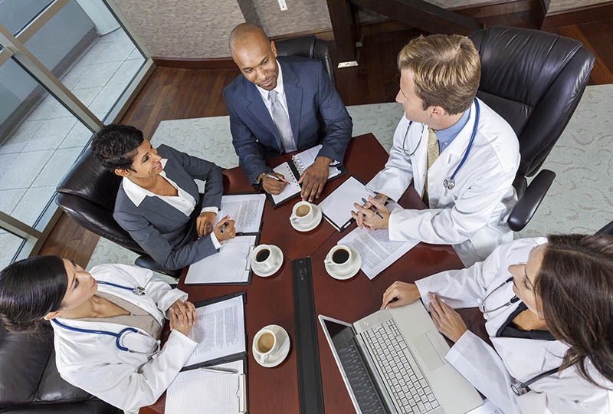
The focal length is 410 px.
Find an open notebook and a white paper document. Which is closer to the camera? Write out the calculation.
Open notebook: at (297, 171), depth ~ 182.6 cm
White paper document: at (376, 248), depth ~ 149.2 cm
Comparison: 149.2 < 182.6
Closer to the camera: white paper document
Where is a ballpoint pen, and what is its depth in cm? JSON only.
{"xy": [219, 369], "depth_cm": 132.4}
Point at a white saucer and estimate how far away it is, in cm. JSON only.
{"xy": [279, 353], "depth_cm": 128.6}
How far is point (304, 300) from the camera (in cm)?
140.7
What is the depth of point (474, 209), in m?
1.463
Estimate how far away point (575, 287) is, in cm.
92.8
